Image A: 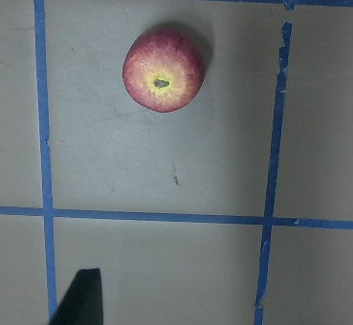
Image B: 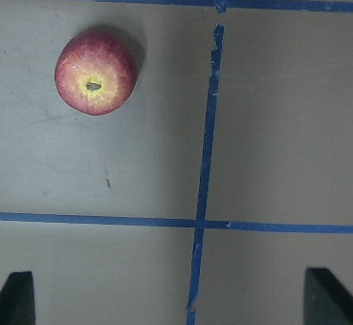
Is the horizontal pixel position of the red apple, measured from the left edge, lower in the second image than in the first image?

yes

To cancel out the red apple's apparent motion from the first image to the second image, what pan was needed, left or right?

left

